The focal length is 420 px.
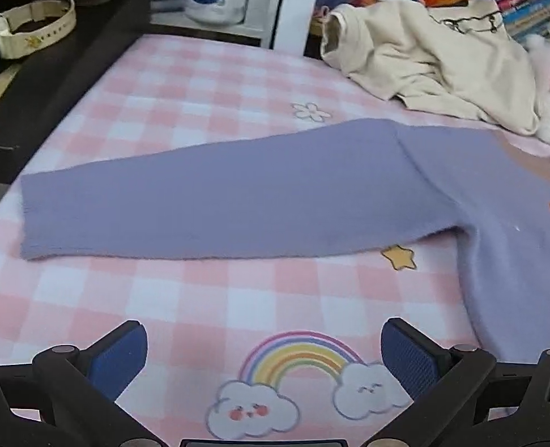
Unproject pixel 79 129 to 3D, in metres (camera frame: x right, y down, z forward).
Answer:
(-0.155, -0.075, 0.306)

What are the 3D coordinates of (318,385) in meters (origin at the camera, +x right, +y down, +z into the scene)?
(0.021, 0.078, 0.194)

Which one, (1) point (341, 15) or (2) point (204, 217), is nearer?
(2) point (204, 217)

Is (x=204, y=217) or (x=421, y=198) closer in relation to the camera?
(x=204, y=217)

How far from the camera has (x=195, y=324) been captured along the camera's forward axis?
0.675 feet

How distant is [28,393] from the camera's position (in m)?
0.079

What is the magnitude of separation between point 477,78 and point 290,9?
10.13 inches

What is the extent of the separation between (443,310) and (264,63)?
1.144 feet

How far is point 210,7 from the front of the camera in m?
0.525

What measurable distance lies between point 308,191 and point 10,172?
22.5cm

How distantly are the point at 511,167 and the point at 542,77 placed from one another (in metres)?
0.217

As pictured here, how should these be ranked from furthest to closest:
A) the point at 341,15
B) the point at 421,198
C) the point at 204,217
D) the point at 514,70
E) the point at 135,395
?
1. the point at 514,70
2. the point at 341,15
3. the point at 421,198
4. the point at 204,217
5. the point at 135,395

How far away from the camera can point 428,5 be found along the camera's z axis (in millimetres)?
525

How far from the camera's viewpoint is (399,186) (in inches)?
12.28

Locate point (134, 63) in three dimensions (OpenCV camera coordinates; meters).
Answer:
(-0.149, -0.171, 0.412)

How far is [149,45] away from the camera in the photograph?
0.456m

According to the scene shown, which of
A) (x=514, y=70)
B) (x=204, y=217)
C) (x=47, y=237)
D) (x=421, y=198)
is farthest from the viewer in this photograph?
(x=514, y=70)

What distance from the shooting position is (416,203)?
11.75 inches

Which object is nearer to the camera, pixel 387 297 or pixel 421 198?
pixel 387 297

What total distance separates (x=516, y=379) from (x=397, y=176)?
9.97 inches

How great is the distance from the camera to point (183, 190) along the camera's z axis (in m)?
0.276

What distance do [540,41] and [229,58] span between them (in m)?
0.446

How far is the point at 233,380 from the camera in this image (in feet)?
0.614
